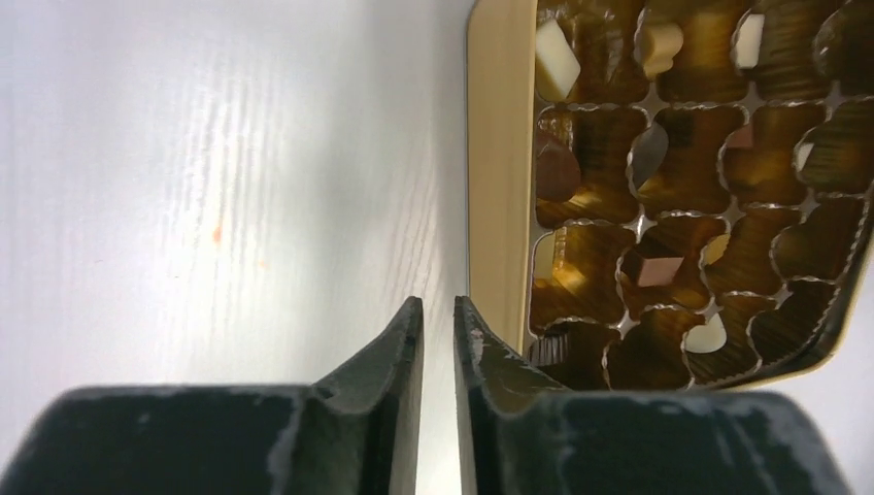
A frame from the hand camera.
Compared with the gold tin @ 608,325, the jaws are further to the left in the image.
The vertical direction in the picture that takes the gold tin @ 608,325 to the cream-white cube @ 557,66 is up.
